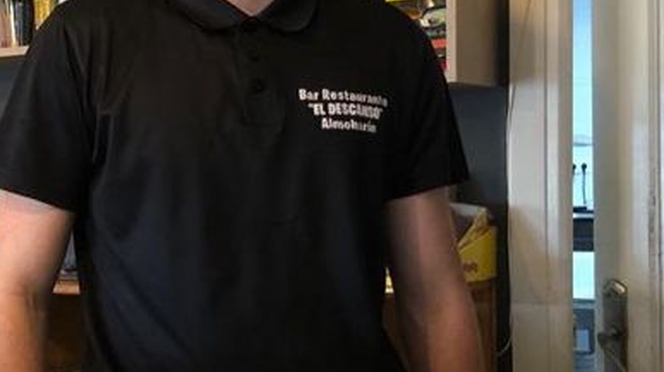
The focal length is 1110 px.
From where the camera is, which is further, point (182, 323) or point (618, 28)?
point (618, 28)

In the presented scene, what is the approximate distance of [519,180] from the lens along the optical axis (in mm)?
2379

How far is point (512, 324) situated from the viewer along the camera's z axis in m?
2.39

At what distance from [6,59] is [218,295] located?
1.63m

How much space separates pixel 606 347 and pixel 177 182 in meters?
1.39

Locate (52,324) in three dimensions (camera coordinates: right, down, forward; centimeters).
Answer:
(-68, 34, 266)

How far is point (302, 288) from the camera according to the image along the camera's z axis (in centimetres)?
138

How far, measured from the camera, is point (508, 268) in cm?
240

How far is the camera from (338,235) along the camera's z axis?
55.2 inches

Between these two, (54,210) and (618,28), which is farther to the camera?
(618,28)

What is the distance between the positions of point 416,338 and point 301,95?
39cm

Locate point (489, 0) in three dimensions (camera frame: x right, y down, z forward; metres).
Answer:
(0.33, -0.39, 2.36)

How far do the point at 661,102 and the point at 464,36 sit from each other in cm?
47

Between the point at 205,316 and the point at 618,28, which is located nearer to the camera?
the point at 205,316

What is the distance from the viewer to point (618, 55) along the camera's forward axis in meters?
2.47

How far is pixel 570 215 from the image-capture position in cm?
238

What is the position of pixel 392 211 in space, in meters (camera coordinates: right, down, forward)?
(0.08, 0.03, 1.52)

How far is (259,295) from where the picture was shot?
1358 millimetres

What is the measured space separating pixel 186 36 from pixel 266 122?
159 mm

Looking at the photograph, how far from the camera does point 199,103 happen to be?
4.56 ft

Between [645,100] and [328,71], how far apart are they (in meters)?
1.19
